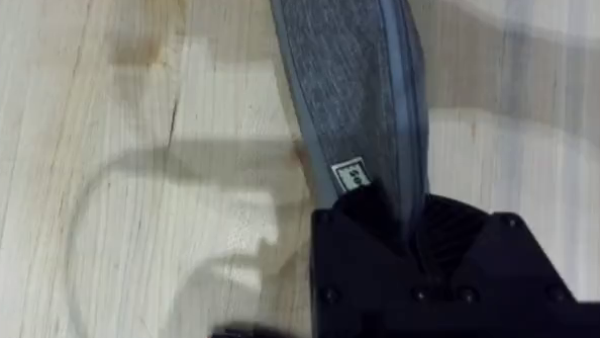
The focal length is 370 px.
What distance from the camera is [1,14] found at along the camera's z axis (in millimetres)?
247

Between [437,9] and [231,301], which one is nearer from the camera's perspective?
[231,301]

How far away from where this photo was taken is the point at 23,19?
0.248 meters

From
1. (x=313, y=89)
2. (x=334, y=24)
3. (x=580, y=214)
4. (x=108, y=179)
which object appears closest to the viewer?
(x=334, y=24)

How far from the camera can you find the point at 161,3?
0.847ft

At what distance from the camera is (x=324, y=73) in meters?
0.211

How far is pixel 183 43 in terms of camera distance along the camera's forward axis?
256mm

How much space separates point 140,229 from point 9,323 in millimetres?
93

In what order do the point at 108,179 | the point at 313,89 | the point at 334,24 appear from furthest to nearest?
the point at 108,179
the point at 313,89
the point at 334,24

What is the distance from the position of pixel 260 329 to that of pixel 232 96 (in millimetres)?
157

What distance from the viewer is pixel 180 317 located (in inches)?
9.27

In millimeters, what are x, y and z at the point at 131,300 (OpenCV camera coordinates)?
(-107, 83, 234)

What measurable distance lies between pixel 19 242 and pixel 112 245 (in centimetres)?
5.6

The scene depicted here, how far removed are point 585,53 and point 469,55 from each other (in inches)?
3.81

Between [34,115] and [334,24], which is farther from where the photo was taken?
[34,115]

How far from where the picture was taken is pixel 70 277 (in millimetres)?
232

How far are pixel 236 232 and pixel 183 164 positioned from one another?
0.189 feet

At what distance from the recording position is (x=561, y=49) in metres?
0.286

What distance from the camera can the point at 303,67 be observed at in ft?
0.733

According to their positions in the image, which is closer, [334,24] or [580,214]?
[334,24]

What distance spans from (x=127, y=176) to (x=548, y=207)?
30.0cm

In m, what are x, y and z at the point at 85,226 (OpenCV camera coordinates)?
(-0.137, 0.037, 0.236)

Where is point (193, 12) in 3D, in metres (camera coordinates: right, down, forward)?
(-0.074, -0.109, 0.260)
